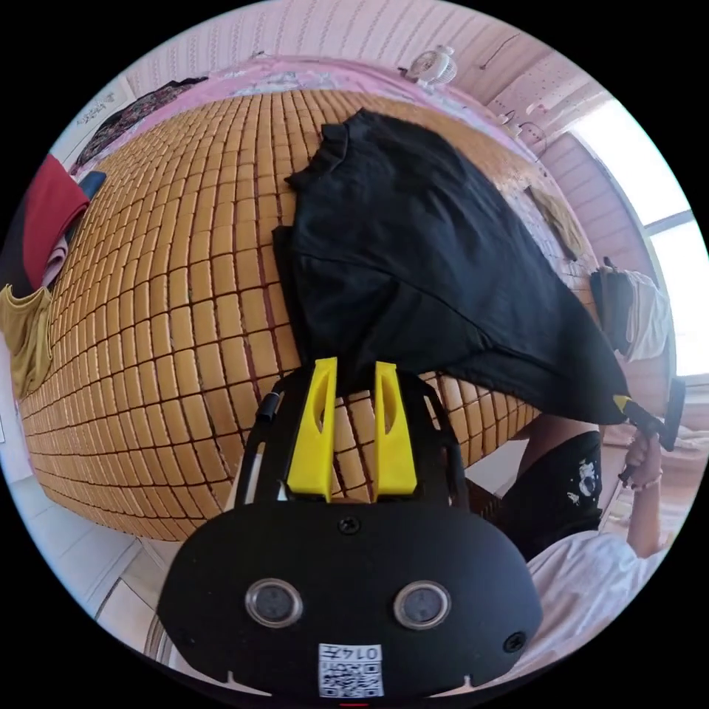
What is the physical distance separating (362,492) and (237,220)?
0.28 metres

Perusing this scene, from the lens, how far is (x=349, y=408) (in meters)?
0.17

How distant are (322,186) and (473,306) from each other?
0.20 metres

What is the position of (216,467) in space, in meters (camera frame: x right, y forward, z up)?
(-0.117, 0.135, -0.088)

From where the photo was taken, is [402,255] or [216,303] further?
[402,255]

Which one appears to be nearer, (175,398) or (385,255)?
(175,398)

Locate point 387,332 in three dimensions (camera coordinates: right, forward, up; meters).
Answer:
(0.025, 0.171, 0.024)

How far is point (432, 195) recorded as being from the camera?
200 millimetres

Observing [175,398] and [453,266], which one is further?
[453,266]

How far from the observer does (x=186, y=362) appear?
0.447 ft

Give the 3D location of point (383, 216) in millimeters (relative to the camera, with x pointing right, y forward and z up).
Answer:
(27, 180, 148)

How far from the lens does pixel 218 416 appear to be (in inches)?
5.54

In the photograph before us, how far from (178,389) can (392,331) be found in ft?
0.62

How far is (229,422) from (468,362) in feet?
0.75

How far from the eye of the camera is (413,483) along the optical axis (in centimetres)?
6.1

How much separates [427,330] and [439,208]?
166 mm

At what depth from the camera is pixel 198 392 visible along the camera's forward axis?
138mm

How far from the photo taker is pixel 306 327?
0.16 meters

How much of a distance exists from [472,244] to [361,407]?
0.24m

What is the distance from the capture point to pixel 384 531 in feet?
0.14

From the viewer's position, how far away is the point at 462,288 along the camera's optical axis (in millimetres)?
194
